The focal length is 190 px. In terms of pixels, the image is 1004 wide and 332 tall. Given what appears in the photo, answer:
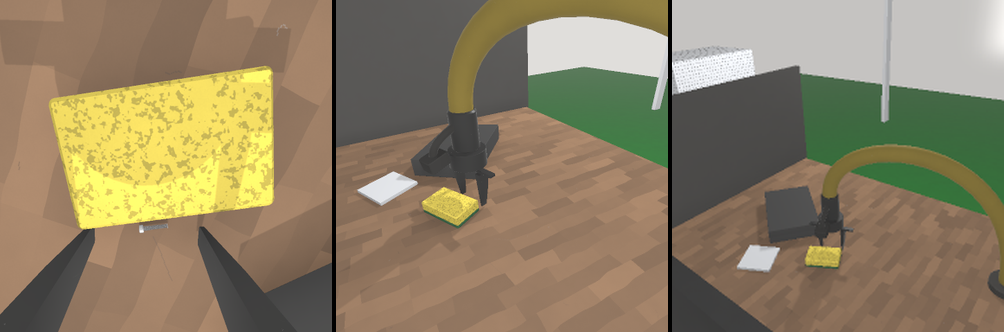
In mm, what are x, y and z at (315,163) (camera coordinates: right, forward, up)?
(86, 120, 1)

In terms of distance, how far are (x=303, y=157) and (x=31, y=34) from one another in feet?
0.53

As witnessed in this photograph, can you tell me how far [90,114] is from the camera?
3.09 inches

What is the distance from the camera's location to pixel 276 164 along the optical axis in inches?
4.65

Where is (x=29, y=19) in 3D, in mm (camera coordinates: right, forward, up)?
(-69, 91, 74)

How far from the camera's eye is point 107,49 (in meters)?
0.10

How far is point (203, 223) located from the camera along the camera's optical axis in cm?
12.2

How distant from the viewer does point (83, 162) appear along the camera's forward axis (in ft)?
0.27

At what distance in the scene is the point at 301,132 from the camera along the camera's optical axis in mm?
116

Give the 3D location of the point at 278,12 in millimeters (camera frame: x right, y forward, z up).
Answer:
(56, 102, 77)

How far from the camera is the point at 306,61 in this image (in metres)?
0.11

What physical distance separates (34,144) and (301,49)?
0.15 m

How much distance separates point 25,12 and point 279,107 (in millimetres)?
141

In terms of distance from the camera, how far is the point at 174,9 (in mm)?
97

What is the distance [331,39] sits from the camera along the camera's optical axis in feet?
0.35
